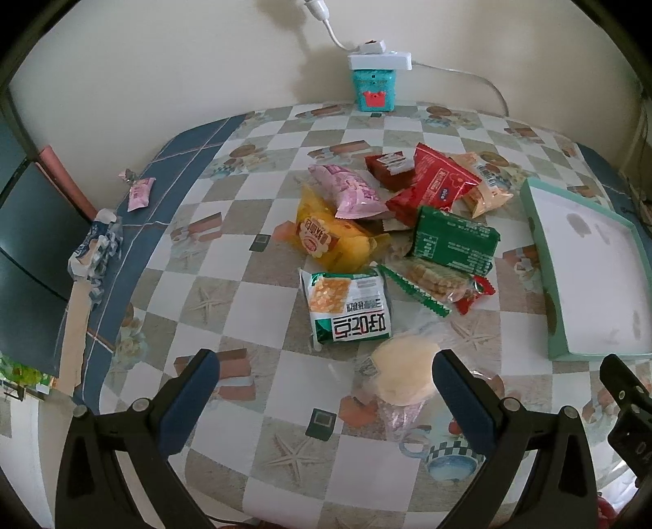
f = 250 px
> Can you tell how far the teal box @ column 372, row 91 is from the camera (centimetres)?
roughly 35.5 centimetres
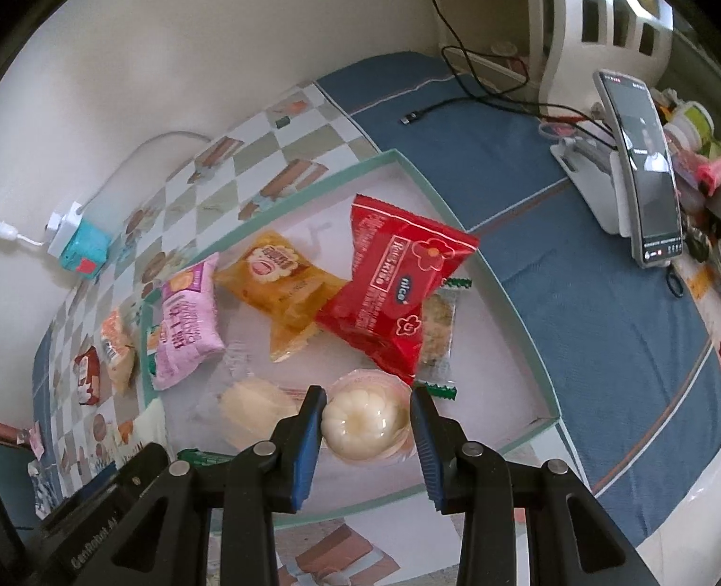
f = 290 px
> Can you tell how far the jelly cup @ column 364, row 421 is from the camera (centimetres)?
roughly 10.6 centimetres
